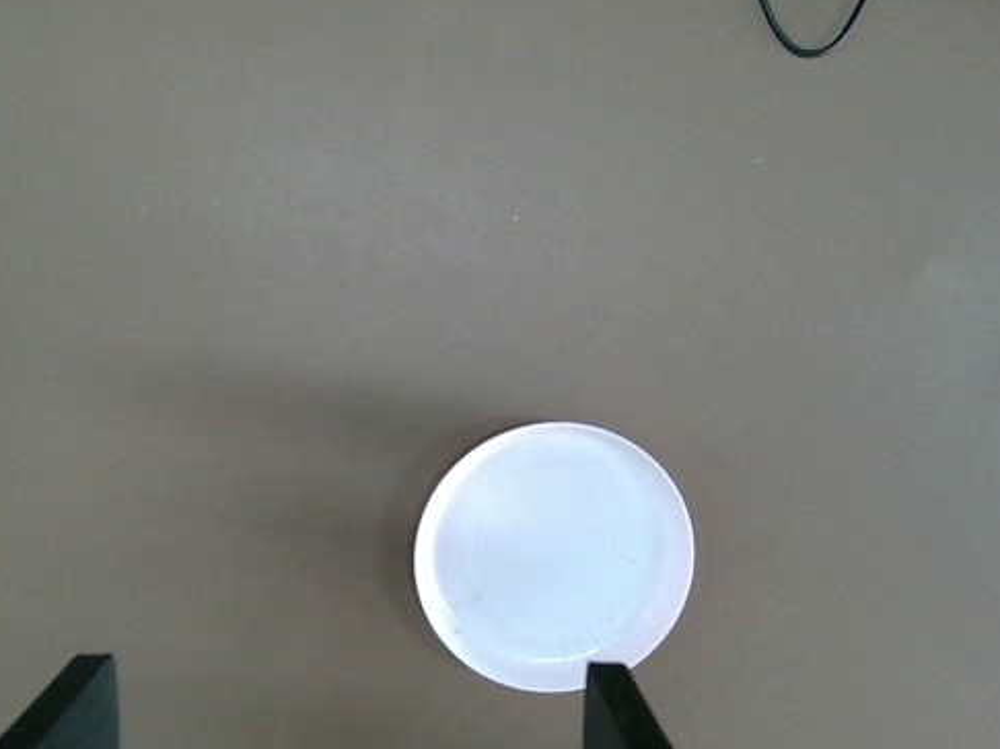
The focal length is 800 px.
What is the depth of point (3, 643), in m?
0.549
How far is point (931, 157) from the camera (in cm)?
51.1
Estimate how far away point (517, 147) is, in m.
0.509
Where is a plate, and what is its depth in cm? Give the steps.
Position in the image: (554, 542)
Edge pixels: (416, 556), (692, 556)
Size in pixels = 692 - 416 = 276 px
Actual size ≈ 18.4 cm
Depth = focal length · actual size / size in pixels = 800 · 18.4 / 276 = 53.3 cm
